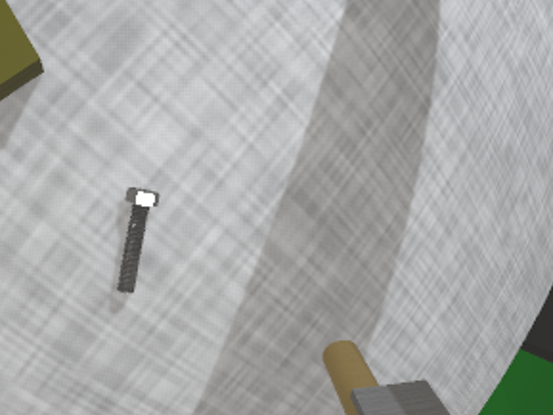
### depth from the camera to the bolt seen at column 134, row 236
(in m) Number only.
0.169

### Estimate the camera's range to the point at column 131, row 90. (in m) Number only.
0.169

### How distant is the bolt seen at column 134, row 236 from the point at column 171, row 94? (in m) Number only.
0.064

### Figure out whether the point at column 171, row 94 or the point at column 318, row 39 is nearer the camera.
point at column 171, row 94

